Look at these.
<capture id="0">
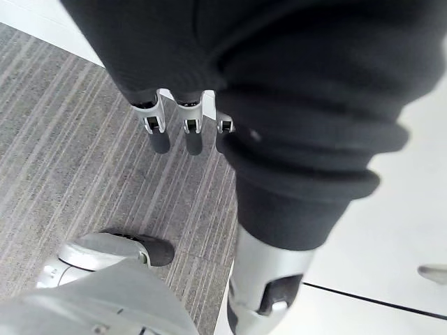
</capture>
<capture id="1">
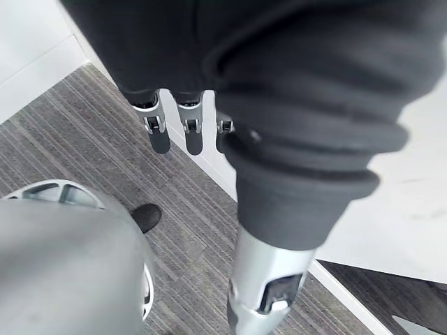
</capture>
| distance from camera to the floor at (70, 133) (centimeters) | 57.6 |
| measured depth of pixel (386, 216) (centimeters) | 18.3 |
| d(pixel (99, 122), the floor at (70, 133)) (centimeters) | 7.7 |
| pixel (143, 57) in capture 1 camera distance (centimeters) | 7.3 |
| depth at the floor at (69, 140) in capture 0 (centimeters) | 53.8 |
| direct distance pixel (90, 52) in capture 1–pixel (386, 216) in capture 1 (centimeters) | 71.3 |
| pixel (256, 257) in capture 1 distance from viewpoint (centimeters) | 6.4 |
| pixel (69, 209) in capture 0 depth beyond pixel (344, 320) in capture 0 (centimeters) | 27.4 |
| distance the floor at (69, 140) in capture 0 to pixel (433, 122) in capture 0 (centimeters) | 69.5 |
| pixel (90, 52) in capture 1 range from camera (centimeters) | 55.2 |
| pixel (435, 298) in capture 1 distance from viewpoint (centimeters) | 23.2 |
